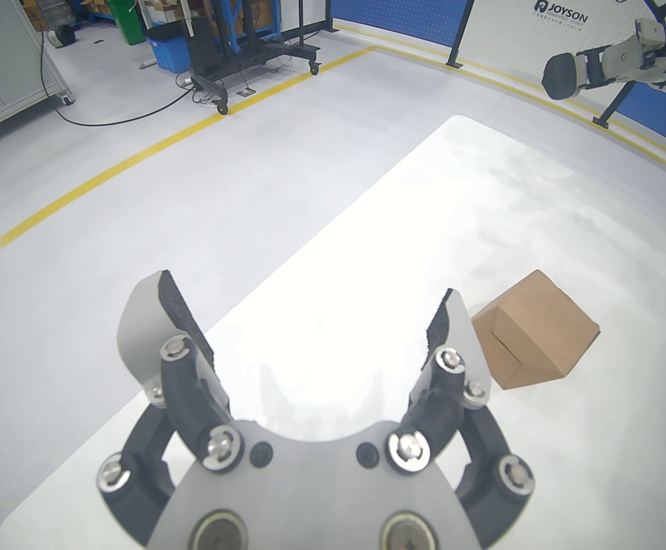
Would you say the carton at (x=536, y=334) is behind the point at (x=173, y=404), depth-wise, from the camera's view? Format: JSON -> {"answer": true}
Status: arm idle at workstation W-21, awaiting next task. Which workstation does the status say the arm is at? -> The status says it's at workstation W-21.
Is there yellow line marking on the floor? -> Yes, yellow lines run across the floor.
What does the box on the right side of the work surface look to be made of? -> It looks like brown cardboard.
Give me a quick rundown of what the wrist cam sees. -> An open two-finger gripper is over a white tabletop, with a brown box to the right of it. Part of another robot arm or gripper shows at the upper right. Behind that is a pale floor with yellow lines, some wheeled equipment and blue and white panels.
